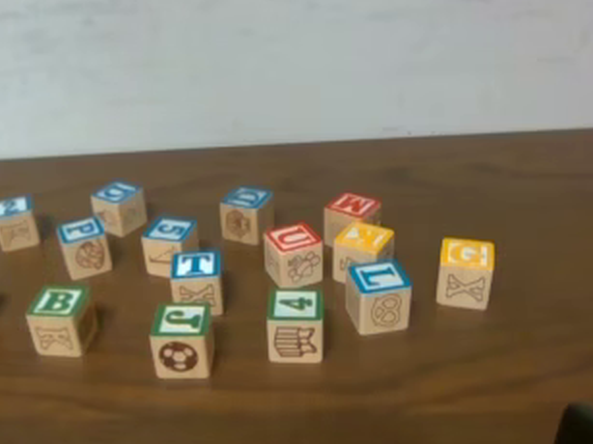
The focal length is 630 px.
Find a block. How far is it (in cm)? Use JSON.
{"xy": [182, 340], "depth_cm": 33.5}
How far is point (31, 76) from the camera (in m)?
0.598
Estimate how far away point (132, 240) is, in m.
0.480
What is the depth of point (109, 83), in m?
0.599
